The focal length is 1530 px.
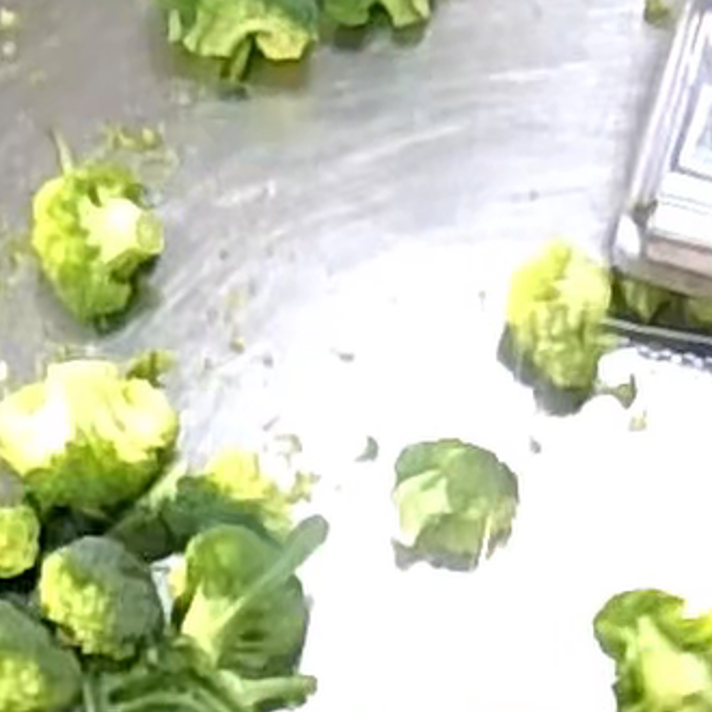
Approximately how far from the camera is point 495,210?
585mm

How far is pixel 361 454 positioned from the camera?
53.9cm

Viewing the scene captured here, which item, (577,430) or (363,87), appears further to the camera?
(363,87)

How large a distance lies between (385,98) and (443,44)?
34 millimetres

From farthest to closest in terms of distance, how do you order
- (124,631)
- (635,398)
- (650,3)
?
1. (650,3)
2. (635,398)
3. (124,631)

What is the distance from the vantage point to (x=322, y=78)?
0.62 m

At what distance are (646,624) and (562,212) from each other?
200 mm

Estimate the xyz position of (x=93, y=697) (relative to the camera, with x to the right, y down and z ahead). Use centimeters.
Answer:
(-8.6, 11.2, 49.8)

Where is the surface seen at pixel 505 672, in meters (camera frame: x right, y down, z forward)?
(0.050, 0.106, 0.507)

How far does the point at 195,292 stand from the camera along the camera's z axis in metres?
0.57

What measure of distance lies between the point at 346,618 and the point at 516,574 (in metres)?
0.06

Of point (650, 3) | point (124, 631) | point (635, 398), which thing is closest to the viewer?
point (124, 631)

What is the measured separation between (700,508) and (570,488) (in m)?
0.05

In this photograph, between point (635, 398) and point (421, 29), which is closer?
point (635, 398)

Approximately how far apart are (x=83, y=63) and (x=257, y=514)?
21.5 cm

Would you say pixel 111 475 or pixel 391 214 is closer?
pixel 111 475

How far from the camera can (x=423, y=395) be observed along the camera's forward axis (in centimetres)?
54.9

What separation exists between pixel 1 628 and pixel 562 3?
33.2 cm

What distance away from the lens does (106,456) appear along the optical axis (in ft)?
1.65

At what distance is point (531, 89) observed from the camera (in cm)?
60.8

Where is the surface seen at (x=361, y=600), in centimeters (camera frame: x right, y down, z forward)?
(0.2, 8.3, 51.8)

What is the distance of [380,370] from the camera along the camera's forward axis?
557 mm

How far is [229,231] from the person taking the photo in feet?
1.93
